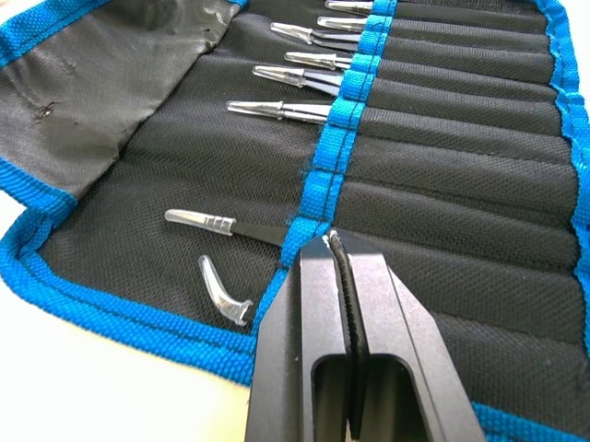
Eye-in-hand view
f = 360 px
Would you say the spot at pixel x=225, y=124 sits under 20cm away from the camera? yep
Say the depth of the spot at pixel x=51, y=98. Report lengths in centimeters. Estimated at 14.3cm.
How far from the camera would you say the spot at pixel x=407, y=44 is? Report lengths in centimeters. The camera is 18.2cm from the spot at pixel x=407, y=44.
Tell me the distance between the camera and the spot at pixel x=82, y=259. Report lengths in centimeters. 11.7cm.
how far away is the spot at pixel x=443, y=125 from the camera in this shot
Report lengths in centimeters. The depth is 14.1cm.
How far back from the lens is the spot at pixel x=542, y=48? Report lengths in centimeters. Around 18.0cm.
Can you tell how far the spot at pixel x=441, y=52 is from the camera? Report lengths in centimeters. Around 17.8cm.
